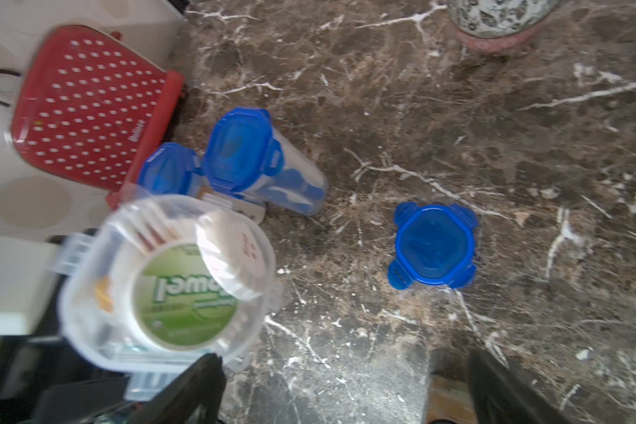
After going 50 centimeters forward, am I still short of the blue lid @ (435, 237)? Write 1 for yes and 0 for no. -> 0
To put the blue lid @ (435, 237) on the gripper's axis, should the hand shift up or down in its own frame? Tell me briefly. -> Move down.
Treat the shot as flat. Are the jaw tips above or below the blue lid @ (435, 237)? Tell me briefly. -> In the shot, the jaw tips are below the blue lid @ (435, 237).
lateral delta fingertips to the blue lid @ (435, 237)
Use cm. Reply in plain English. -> 10.3 centimeters to the right to line up with the blue lid @ (435, 237).
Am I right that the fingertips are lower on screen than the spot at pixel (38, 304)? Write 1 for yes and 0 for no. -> 1.
